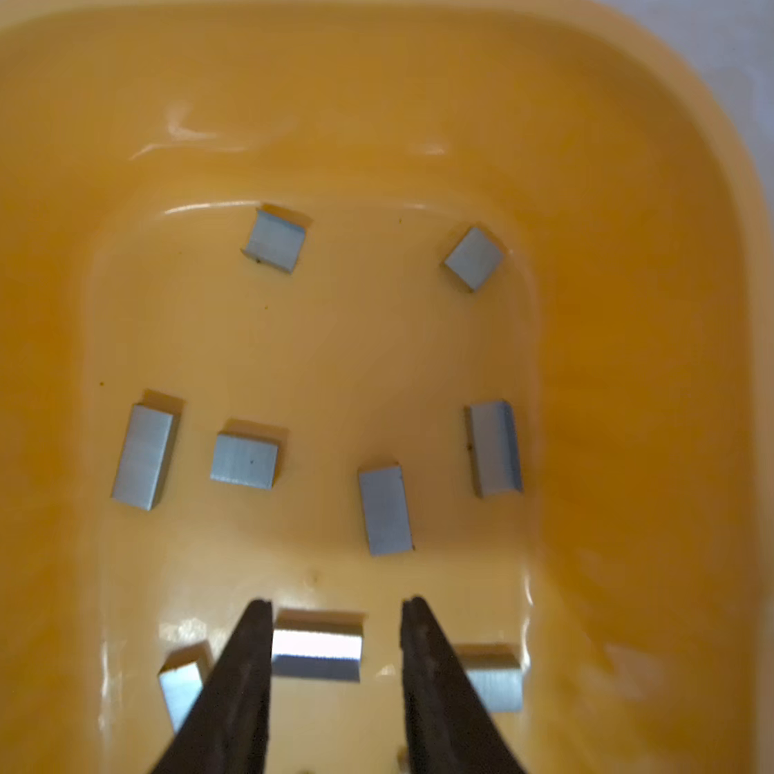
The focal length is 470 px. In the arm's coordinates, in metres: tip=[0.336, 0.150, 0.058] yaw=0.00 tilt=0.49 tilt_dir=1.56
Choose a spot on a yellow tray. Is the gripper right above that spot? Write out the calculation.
Yellow tray: pixel (58, 72)
Spot straight below the gripper: (327, 541)
Gap right in the picture: about -0.051 m
Gap up in the picture: about 0.102 m
Picture right, in the arm's axes = (cos(yaw), sin(yaw)) = (cos(0.00), sin(0.00)) = (1.000, 0.000)
Picture up, in the arm's axes = (-sin(yaw), cos(yaw)) = (0.000, 1.000)
Move = gap right * picture right + gap up * picture up = -0.051 * (1.000, 0.000) + 0.102 * (0.000, 1.000) = (-0.051, 0.102) m
Goal = tip + move = (0.336, 0.150) + (-0.051, 0.102) = (0.285, 0.252) m
Length of the move = sqrt((-0.051)^2 + 0.102^2) = 0.114 m
Lined up (within 0.02 m)? 0.114 >= 0.02, so no
